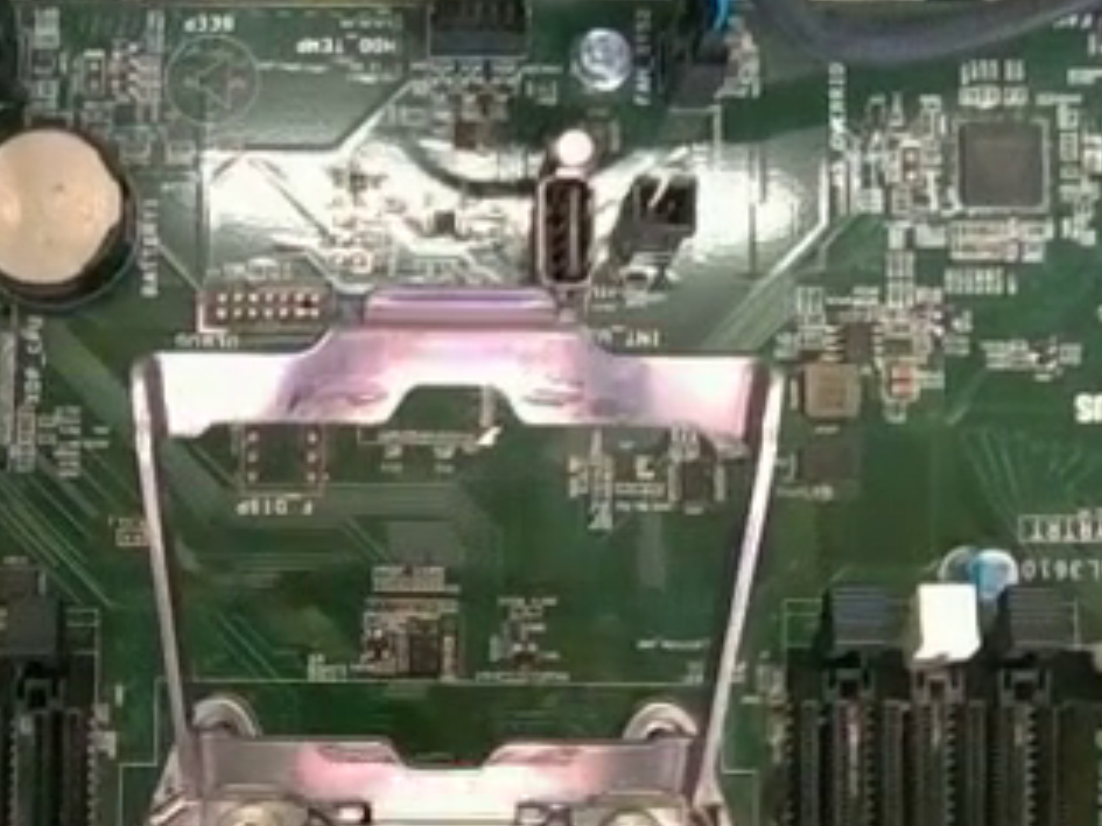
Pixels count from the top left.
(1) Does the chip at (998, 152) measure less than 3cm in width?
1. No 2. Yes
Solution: 2
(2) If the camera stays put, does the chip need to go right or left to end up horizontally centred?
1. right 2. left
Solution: 2
